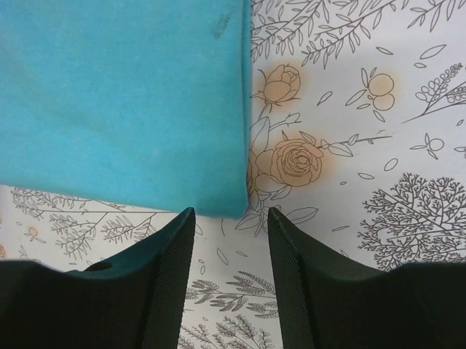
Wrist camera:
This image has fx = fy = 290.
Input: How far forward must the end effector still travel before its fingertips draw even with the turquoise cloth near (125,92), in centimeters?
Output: 5.8 cm along the approach axis.
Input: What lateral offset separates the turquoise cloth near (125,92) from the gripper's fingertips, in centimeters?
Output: About 5.9 cm to the left.
